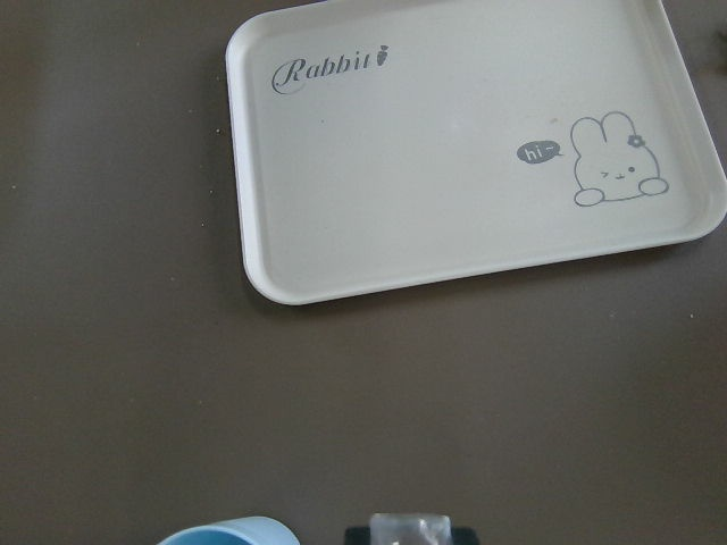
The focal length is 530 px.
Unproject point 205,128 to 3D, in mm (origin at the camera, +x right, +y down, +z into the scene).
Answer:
(-116, -103, 382)

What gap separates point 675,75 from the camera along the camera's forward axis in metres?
0.352

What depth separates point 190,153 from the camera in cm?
37.8

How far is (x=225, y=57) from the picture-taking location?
15.00 inches

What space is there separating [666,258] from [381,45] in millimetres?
243

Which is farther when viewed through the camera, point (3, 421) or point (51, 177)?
point (51, 177)

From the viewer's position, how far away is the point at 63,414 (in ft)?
1.105

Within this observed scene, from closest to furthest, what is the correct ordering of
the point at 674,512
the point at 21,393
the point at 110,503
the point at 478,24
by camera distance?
the point at 674,512, the point at 110,503, the point at 21,393, the point at 478,24

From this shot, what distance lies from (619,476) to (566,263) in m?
0.128

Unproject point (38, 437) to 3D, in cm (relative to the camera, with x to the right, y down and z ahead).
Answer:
(-20.9, 10.7, 33.4)

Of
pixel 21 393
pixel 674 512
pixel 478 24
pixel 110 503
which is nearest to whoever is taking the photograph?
pixel 674 512

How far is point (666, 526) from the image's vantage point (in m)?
0.291

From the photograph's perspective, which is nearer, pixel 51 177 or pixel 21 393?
pixel 21 393

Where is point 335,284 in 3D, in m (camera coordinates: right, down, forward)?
(-0.019, 0.009, 0.342)

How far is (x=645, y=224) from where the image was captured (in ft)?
1.096

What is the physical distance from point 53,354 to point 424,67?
0.322m

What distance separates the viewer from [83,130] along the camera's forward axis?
391 millimetres

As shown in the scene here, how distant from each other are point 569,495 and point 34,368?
1.130 ft

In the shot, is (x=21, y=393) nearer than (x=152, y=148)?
Yes

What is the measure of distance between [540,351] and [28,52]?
0.444 meters

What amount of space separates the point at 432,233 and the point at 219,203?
148mm

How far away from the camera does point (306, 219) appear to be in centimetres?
35.6

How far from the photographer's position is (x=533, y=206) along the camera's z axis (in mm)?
344
